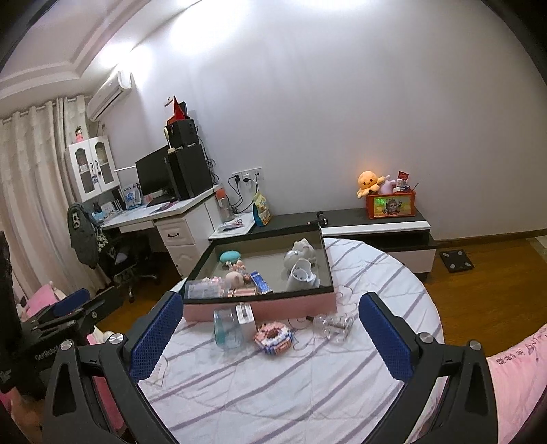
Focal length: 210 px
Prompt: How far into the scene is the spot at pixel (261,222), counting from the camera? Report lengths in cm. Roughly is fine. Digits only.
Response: 148

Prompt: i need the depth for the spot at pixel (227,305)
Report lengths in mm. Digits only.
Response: 320

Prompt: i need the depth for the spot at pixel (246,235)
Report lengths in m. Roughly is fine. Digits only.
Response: 0.52

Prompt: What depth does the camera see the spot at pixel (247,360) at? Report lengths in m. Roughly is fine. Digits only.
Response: 0.26

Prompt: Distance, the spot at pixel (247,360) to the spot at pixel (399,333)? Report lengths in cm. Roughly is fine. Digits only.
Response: 25

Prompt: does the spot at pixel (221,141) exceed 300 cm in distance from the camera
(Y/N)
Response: N

